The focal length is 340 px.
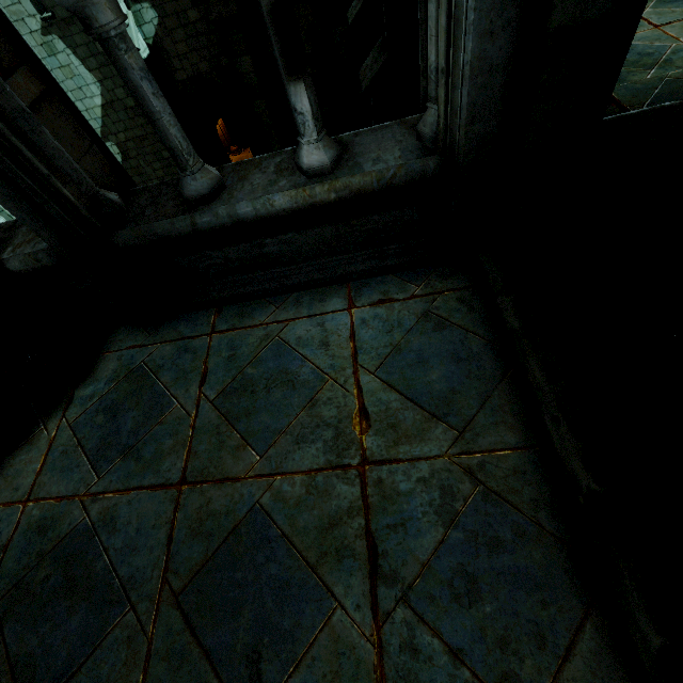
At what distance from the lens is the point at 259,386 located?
2.84m

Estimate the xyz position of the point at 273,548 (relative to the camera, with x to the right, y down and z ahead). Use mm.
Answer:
(-429, 1306, 2160)

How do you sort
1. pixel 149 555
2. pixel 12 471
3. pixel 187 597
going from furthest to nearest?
pixel 12 471 → pixel 149 555 → pixel 187 597

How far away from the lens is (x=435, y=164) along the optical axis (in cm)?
241

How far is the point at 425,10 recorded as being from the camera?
2.29m

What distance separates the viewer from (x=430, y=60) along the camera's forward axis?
2152 mm

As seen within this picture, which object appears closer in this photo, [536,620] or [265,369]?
[536,620]

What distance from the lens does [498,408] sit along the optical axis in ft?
7.63

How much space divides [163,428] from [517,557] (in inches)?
104

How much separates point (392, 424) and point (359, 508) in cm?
59

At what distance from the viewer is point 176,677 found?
6.28 feet

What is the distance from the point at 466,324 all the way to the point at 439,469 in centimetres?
115

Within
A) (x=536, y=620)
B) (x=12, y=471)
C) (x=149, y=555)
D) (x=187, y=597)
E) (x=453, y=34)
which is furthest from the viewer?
(x=12, y=471)

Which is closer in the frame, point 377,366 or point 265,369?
point 377,366

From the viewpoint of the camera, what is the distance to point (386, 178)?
2471 millimetres

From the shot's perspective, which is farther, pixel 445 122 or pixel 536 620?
pixel 445 122

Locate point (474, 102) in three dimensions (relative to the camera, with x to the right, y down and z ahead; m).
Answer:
(0.79, -1.41, 2.03)

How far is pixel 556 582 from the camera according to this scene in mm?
1785

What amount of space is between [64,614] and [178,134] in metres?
3.30

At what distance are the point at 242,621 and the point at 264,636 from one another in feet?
0.50

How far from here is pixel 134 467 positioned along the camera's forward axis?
268 cm

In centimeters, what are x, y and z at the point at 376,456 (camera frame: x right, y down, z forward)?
(24, 78, 233)

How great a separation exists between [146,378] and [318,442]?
5.95ft
